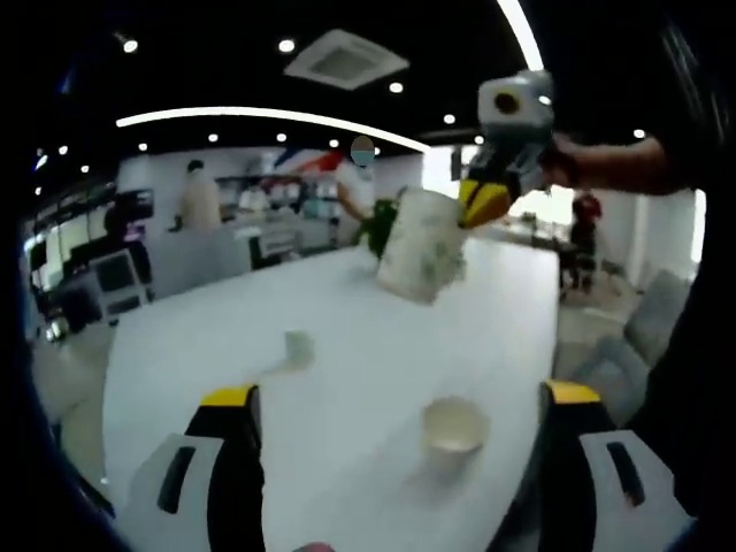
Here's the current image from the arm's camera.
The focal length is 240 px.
Question: Give me the depth of pixel (365, 483).
Answer: The camera is 0.220 metres from pixel (365, 483).

Question: Give me the depth of pixel (373, 413).
Answer: The camera is 0.337 metres from pixel (373, 413).

Question: Give me the depth of pixel (247, 335).
Answer: The camera is 0.523 metres from pixel (247, 335).

Question: Give me the depth of pixel (413, 178).
Answer: The camera is 6.022 metres from pixel (413, 178).

Question: Give me the depth of pixel (338, 420).
Answer: The camera is 0.319 metres from pixel (338, 420).

Question: Give me the depth of pixel (454, 351).
Answer: The camera is 0.497 metres from pixel (454, 351).

Question: Is pixel (194, 239) more distant from the camera than 0.45 metres? Return a boolean.
Answer: true

